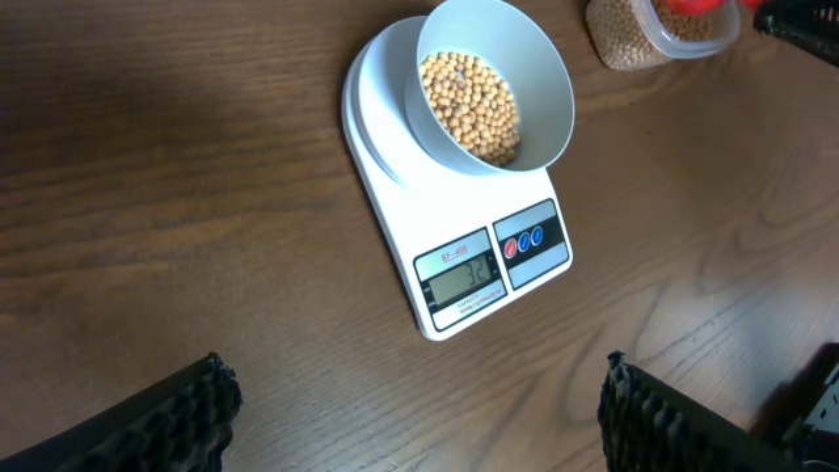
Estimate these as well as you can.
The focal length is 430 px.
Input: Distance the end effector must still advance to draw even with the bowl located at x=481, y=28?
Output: 255 millimeters
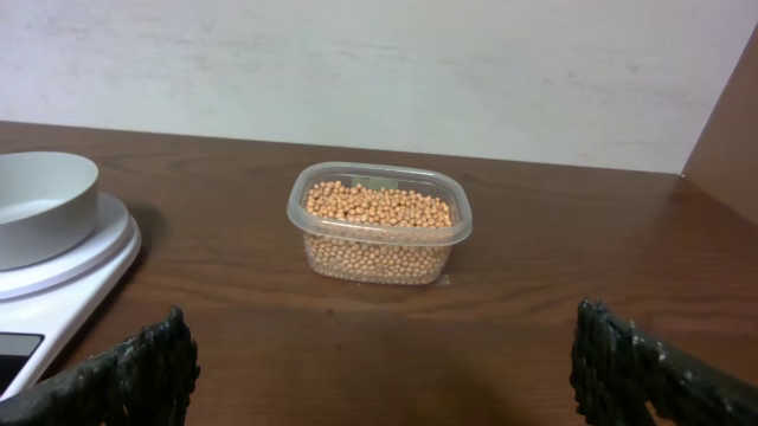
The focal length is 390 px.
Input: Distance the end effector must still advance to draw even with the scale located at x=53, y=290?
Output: 161 millimeters
